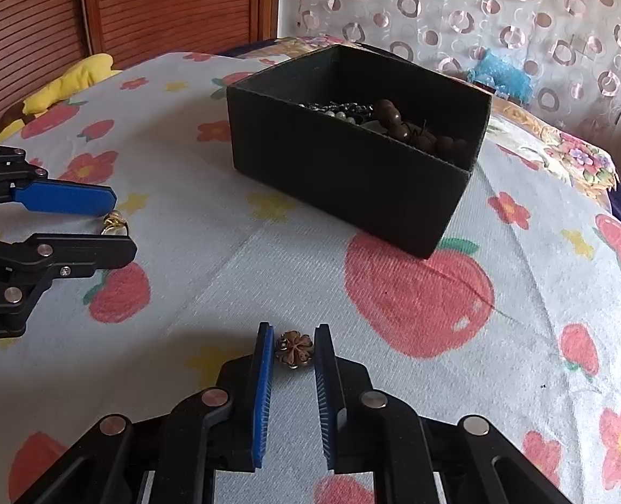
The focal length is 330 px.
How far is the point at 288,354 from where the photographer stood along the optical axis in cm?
12.2

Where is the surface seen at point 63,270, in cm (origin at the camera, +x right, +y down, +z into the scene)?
(-10.1, 0.8, 10.9)

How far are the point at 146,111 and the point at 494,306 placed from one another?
302 mm

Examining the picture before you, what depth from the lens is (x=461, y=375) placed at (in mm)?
124

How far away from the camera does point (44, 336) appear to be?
115 mm

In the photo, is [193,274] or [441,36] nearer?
[193,274]

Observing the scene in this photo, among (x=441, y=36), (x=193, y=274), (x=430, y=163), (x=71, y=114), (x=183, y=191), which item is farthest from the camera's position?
(x=441, y=36)

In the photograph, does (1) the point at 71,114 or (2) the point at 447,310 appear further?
(1) the point at 71,114

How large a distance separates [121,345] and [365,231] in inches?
5.14

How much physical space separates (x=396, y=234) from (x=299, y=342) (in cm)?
7.4

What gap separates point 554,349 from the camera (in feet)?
0.436

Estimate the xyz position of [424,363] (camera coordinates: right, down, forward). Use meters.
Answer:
(0.048, 0.046, 0.128)

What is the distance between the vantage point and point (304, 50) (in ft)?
3.527

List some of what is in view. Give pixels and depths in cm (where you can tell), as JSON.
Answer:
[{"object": "yellow plush toy", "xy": [81, 79], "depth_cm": 44.1}, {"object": "black open box", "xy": [350, 181], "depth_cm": 15.6}, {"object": "ring", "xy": [114, 224]}, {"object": "small brown flower-shaped charm", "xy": [294, 349], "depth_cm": 12.2}]

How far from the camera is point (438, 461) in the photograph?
6.5 cm

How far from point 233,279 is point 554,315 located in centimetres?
17.3

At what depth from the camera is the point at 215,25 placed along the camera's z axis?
0.943m

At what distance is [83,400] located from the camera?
10.1cm
